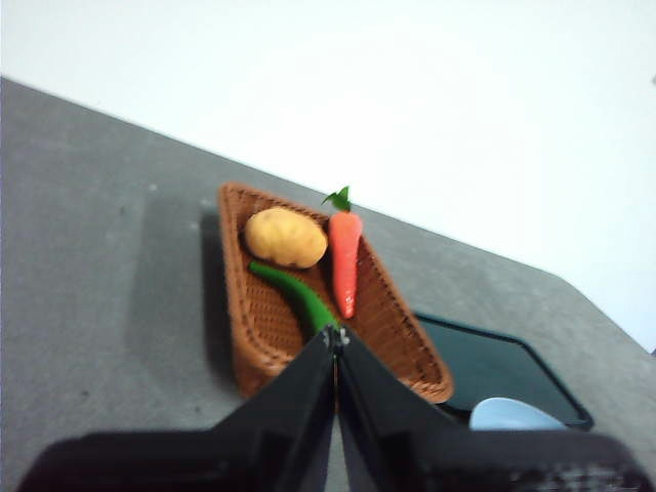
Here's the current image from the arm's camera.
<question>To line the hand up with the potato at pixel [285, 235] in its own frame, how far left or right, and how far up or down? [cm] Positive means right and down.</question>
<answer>(-5.3, 9.0)</answer>
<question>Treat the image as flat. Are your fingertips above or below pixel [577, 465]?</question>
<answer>above</answer>
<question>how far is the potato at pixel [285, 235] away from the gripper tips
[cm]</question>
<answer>36.9</answer>
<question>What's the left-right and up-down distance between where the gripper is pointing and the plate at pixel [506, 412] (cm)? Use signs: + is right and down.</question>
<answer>(17.8, 26.1)</answer>
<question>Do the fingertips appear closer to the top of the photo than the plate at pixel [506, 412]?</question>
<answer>yes</answer>
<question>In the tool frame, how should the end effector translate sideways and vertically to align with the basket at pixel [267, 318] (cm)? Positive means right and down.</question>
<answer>(-6.4, 14.3)</answer>
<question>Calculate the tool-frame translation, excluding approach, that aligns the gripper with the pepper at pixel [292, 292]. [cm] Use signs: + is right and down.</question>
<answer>(-4.3, 13.2)</answer>
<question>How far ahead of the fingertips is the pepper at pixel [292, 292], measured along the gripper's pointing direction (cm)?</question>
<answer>30.0</answer>
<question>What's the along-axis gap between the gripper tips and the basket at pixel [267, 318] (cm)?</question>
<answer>26.9</answer>
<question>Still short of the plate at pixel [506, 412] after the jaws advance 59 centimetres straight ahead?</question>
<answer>no</answer>
